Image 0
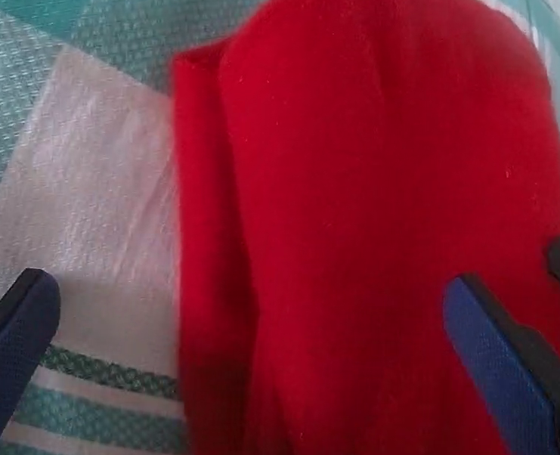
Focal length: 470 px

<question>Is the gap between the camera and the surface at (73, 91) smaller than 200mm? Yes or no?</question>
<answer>Yes.</answer>
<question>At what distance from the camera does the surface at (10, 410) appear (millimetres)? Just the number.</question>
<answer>76</answer>
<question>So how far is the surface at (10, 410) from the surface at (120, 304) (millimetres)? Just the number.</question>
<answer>39</answer>
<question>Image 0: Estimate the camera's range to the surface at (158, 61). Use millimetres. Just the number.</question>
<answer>113</answer>
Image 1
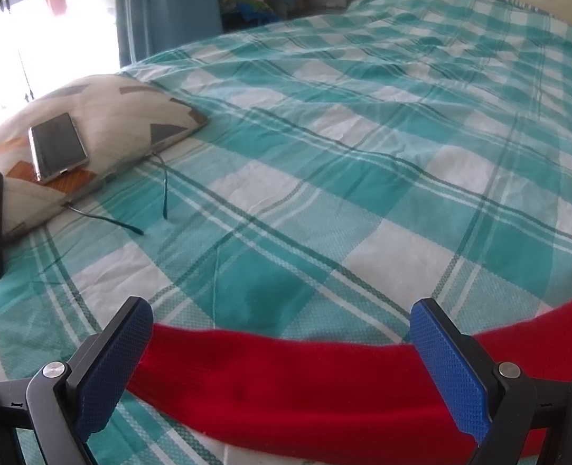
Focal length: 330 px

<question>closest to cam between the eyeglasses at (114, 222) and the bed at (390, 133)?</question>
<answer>eyeglasses</answer>
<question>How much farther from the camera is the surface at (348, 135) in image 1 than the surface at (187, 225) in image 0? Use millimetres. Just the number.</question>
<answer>293</answer>
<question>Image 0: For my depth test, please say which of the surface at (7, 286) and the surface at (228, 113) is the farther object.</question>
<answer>surface at (228, 113)</answer>
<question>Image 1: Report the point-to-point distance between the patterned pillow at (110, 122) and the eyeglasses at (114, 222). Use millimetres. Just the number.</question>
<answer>182</answer>
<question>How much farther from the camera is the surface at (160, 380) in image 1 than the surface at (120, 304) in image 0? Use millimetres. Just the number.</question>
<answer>90</answer>
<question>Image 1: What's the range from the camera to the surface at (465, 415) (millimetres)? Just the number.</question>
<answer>67</answer>
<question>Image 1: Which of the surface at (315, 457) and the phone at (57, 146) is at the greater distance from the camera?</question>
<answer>phone at (57, 146)</answer>
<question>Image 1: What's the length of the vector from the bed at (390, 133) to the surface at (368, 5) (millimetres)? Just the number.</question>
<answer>1233</answer>
